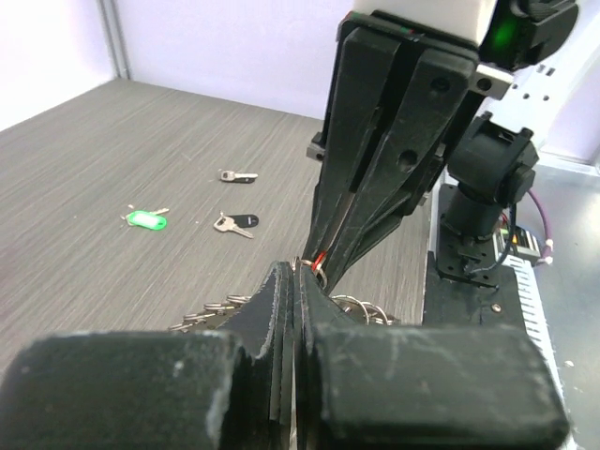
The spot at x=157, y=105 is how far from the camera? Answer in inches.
28.4 inches or so.
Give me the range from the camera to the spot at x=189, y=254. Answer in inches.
Depth: 16.7 inches.
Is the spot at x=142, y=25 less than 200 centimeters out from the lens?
yes
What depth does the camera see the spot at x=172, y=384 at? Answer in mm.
It's about 31 millimeters away.
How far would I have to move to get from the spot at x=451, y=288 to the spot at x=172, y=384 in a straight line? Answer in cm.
It comes to 43.0 centimeters.
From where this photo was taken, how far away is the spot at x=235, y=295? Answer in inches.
Looks like 15.1 inches.
